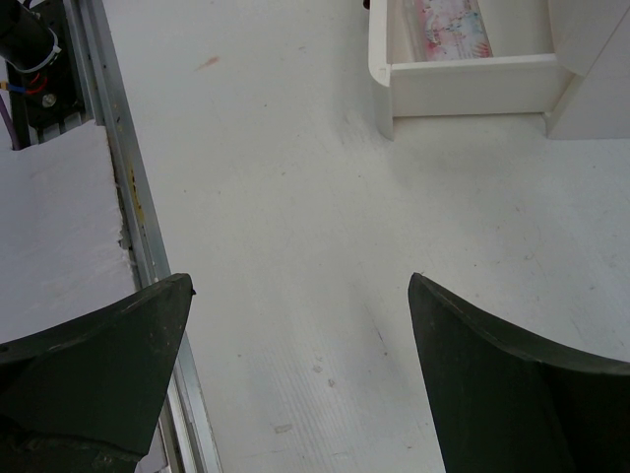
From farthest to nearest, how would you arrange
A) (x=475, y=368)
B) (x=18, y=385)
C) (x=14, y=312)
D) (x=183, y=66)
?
(x=183, y=66) → (x=14, y=312) → (x=475, y=368) → (x=18, y=385)

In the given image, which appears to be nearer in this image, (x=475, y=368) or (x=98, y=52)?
(x=475, y=368)

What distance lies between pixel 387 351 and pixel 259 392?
10.9 centimetres

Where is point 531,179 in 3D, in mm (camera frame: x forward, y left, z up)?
(311, -175, 51)

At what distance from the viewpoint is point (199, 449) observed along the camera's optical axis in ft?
1.01

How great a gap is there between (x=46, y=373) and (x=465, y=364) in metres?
0.09

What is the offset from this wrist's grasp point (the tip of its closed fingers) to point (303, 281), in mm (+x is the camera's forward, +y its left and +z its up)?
(180, 4, -17)

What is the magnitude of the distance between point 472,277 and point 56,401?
285 millimetres

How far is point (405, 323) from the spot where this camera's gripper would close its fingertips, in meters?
0.18

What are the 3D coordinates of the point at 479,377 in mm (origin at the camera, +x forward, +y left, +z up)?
(88, -38, -31)

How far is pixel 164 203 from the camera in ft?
1.26

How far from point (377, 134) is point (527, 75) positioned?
0.13 metres

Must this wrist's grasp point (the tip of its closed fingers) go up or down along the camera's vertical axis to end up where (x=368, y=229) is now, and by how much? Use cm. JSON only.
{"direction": "up", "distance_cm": 2.8}

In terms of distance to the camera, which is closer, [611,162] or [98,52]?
[611,162]

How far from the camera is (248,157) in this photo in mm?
378

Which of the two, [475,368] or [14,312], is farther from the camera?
[14,312]

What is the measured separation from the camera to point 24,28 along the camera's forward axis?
430 mm

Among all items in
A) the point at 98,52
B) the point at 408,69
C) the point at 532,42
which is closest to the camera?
the point at 408,69

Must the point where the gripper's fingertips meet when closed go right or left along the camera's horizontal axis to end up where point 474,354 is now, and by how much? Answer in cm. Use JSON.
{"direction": "right", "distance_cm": 4.4}

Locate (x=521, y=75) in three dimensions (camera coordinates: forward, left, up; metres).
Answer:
(0.275, -0.148, 0.120)

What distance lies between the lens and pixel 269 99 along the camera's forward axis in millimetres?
393

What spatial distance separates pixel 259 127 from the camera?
385 millimetres

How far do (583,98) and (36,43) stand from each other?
0.56 meters

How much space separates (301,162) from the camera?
1.192 ft

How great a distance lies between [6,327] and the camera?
0.38 m

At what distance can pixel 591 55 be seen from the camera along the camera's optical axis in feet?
0.76

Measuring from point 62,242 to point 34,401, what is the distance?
1.295ft
